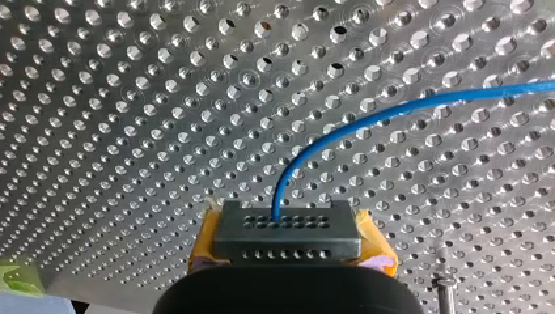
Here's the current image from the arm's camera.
The depth at the perforated metal table near (131, 98) is 26.0 centimetres.
In camera coordinates, point (461, 183) has a depth of 24.8 centimetres.
By my estimate, point (403, 164) is 24.8 centimetres from the camera.
The depth of point (313, 17) is 20.0 centimetres.
Point (155, 60) lies at roughly 23.7 centimetres from the camera.
